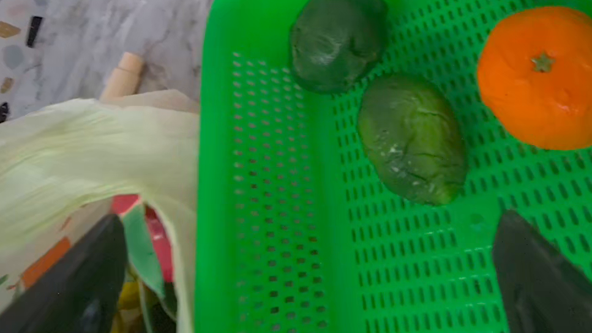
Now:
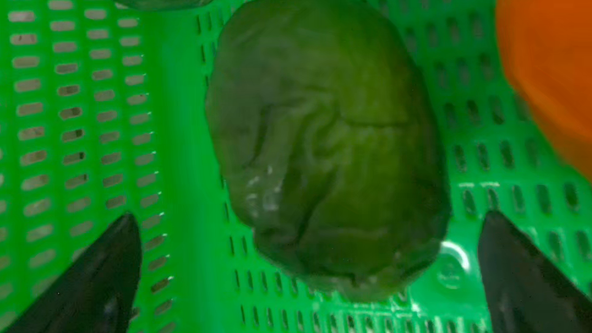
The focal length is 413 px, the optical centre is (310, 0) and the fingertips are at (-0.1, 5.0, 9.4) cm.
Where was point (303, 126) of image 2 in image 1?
[403, 114]
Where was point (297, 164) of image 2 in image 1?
[402, 129]
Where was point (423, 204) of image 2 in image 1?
[453, 150]
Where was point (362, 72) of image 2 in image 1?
[425, 96]
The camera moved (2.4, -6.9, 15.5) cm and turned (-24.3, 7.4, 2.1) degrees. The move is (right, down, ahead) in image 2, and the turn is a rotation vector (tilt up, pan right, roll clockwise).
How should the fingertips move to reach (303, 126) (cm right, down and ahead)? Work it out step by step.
In image 1: (403, 114)
Lens distortion: small
Corrected for the turn = (403, 114) rotated by (24.3, -7.4, -2.1) degrees = (347, -67)
Parallax in y = -67 - 126 = -193 px
Pixels from centre = -67 - 0 = -67 px
Depth = (focal length × move down - pixels from centre × move ahead) / parallax = (413 × (-6.9) - (-67) × 15.5) / (-193) = (-2849.7 - (-1038.5)) / (-193) = -1811.2 / (-193) = 9.4 cm
Right of the camera ≈ -0.2 cm
Down from the camera ≈ 2.7 cm
Offset = (right, down, depth) - fingertips = (-0.2, 2.7, 9.4) - (-0.1, 5.0, 9.4) = (-0.1, -2.3, 0.0) cm
Between the fingers? no
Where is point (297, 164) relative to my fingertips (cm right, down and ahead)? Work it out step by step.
In image 1: (402, 129)
Lens distortion: small
Corrected for the turn = (402, 129) rotated by (24.3, -7.4, -2.1) degrees = (345, -54)
Parallax in y = -54 - 164 = -218 px
Pixels from centre = -54 - 0 = -54 px
Depth = (focal length × move down - pixels from centre × move ahead) / parallax = (413 × (-6.9) - (-54) × 15.5) / (-218) = (-2849.7 - (-837)) / (-218) = -2012.7 / (-218) = 9.2 cm
Right of the camera ≈ -0.3 cm
Down from the camera ≈ 3.5 cm
Offset = (right, down, depth) - fingertips = (-0.3, 3.5, 9.2) - (-0.1, 5.0, 9.4) = (-0.2, -1.5, -0.2) cm
Between the fingers? maybe
